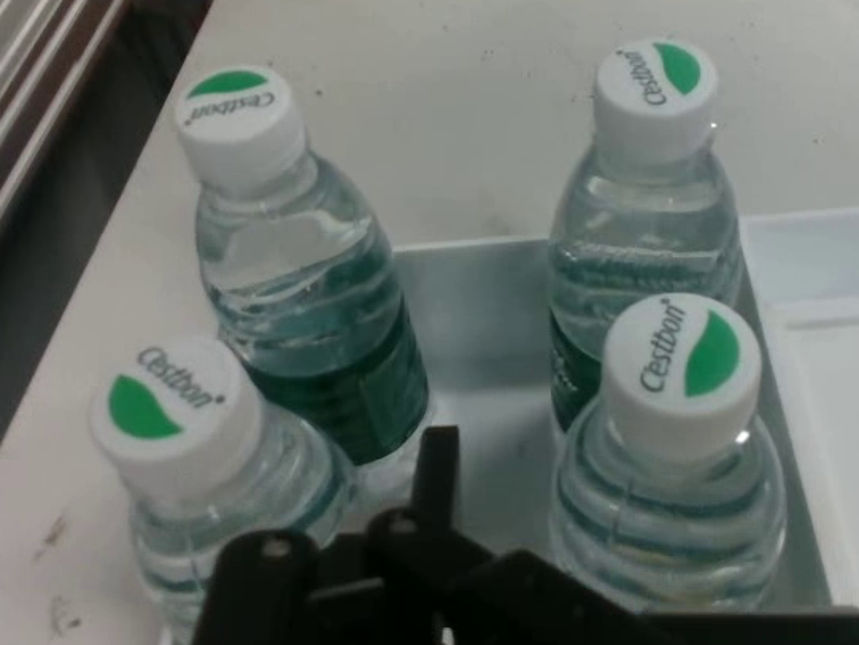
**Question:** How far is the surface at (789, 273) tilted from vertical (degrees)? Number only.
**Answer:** 13

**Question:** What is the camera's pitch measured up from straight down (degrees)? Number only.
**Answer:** 37

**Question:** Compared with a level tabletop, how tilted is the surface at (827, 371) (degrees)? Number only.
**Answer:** 1

